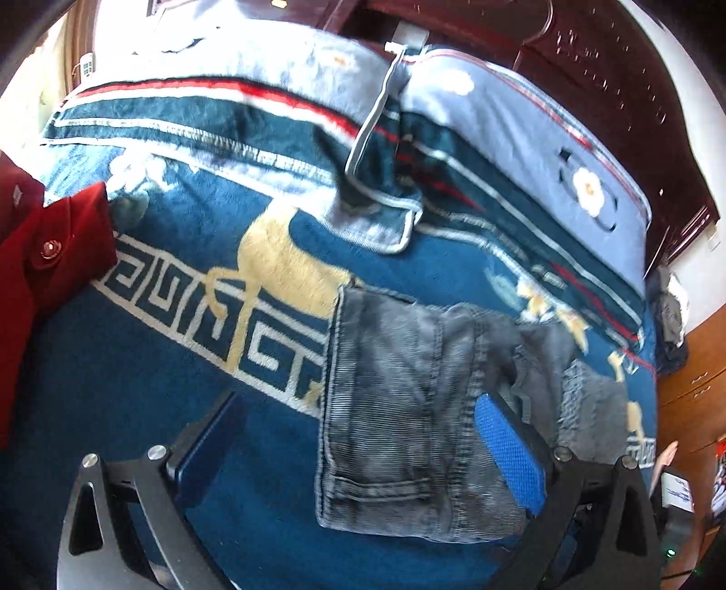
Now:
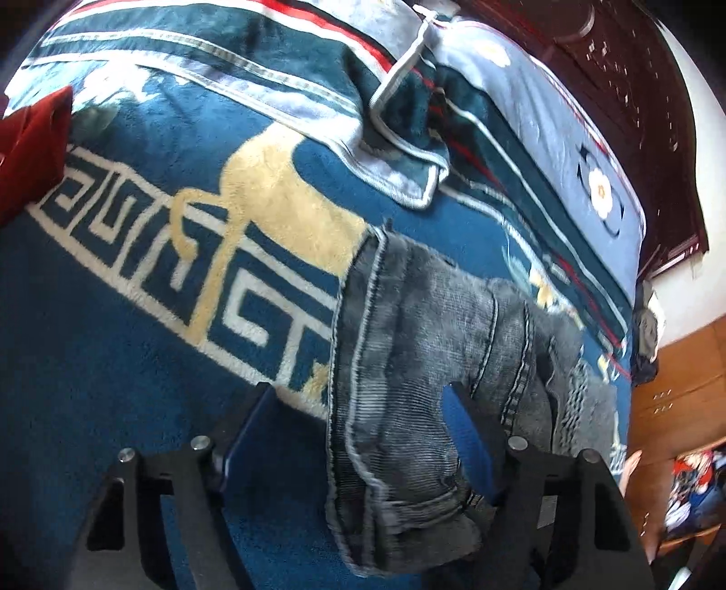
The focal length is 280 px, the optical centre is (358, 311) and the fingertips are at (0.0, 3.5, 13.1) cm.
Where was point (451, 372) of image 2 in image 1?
[407, 384]
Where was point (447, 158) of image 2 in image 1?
[421, 200]
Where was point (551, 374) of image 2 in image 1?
[516, 378]
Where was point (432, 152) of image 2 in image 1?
[406, 199]
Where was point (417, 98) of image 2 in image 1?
[383, 155]
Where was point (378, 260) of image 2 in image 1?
[339, 312]
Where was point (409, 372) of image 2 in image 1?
[372, 386]
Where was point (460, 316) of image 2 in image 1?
[406, 342]
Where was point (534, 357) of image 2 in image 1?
[494, 365]
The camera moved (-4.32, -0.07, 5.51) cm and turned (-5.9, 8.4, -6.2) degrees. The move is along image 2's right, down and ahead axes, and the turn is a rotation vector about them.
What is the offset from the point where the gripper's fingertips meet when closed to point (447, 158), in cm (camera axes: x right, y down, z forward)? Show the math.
Same point in image 1: (421, 200)
Lens distortion: too large to triangulate
Depth ≈ 22.4 cm
Right of the camera ≈ 8.3 cm
Down from the camera ≈ -14.3 cm
Offset = (right, down, depth) - fingertips = (8.3, -14.3, 22.4) - (0.0, 3.5, 13.1) = (8.3, -17.8, 9.3) cm
Between the fingers? no
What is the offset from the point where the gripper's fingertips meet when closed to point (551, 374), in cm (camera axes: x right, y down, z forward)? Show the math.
Same point in image 1: (516, 378)
Lens distortion: too large to triangulate
Depth ≈ 15.7 cm
Right of the camera ≈ 13.4 cm
Down from the camera ≈ 4.4 cm
Offset = (right, down, depth) - fingertips = (13.4, 4.4, 15.7) - (0.0, 3.5, 13.1) = (13.4, 0.9, 2.6) cm
Between the fingers? no
